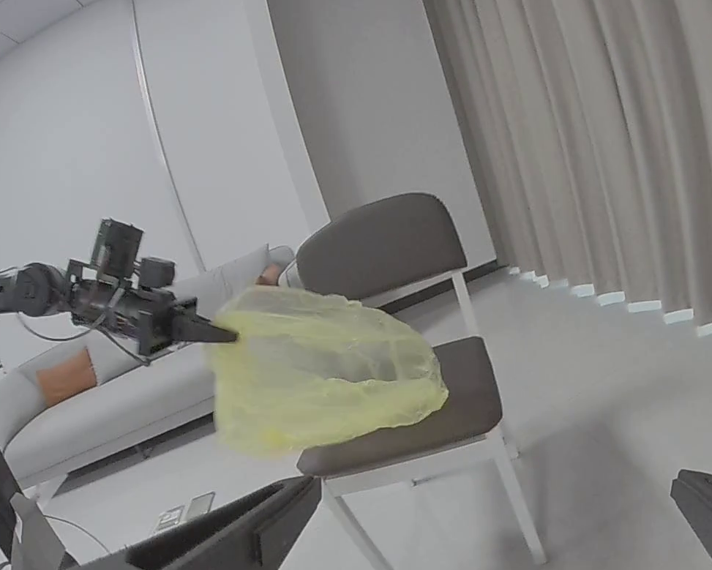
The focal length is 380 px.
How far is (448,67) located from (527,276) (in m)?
1.633

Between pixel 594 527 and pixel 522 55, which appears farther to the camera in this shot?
pixel 522 55

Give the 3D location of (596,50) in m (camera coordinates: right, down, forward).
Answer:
(0.882, -0.967, 1.155)

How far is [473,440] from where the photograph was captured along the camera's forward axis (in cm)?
57.9

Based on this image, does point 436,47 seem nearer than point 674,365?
No

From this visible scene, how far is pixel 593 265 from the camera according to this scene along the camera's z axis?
1592 mm

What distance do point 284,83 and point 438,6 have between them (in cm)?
134.8

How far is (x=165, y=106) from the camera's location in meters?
2.513

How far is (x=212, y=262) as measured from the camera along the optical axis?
269.5cm

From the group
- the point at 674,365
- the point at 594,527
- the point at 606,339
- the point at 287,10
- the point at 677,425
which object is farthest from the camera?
the point at 287,10

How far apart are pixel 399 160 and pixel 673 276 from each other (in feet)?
6.588

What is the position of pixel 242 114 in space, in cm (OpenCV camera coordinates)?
(-80.7, -111.6, 252.3)

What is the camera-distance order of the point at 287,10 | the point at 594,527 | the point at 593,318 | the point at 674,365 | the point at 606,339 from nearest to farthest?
the point at 594,527, the point at 674,365, the point at 606,339, the point at 593,318, the point at 287,10

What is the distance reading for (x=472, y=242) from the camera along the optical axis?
9.148 ft

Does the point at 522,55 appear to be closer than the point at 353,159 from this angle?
Yes

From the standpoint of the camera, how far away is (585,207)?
5.021 feet

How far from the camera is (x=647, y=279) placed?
4.293 feet

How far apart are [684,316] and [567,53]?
127.4 cm

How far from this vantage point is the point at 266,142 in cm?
255.2

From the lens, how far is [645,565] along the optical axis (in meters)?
0.481

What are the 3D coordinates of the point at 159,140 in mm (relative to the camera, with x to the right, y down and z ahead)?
(-1396, -959, 2552)

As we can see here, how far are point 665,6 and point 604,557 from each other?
1579 millimetres

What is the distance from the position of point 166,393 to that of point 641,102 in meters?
2.529
